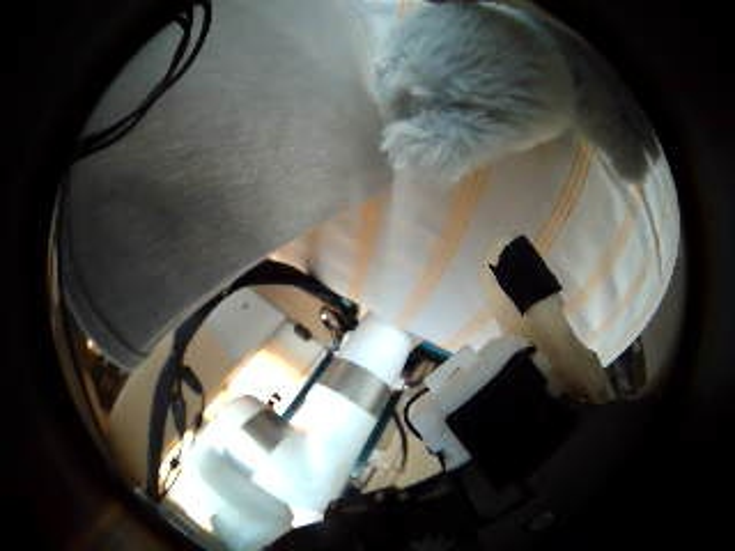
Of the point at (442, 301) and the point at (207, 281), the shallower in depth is the point at (207, 281).
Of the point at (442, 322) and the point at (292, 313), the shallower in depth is the point at (442, 322).
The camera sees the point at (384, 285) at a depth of 18 cm.
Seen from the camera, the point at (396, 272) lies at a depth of 16 cm.
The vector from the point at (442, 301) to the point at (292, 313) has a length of 301 cm.
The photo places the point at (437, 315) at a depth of 17 cm.
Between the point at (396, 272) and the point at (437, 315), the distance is 6 cm.
